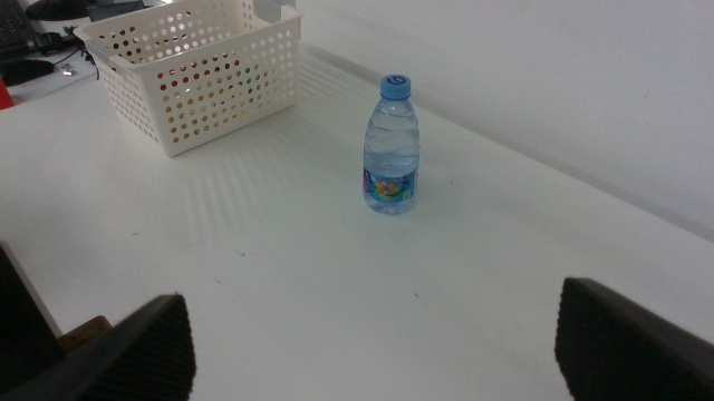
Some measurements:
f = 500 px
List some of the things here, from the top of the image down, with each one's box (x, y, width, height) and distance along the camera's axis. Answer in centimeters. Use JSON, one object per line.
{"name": "white plastic basket", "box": [75, 0, 227, 157], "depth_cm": 64.7}
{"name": "black computer mouse", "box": [0, 59, 55, 28], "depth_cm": 88.8}
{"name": "clear plastic water bottle", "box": [363, 75, 56, 139], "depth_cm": 54.8}

